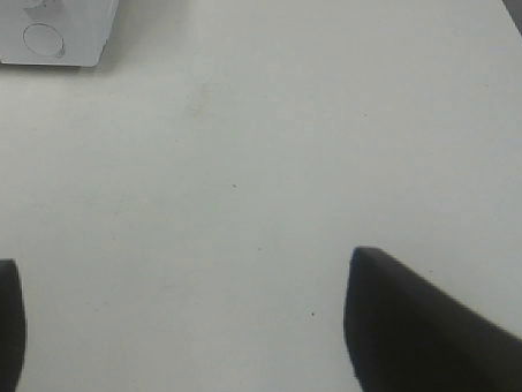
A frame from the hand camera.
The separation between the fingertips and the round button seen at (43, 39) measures 42.0 centimeters.
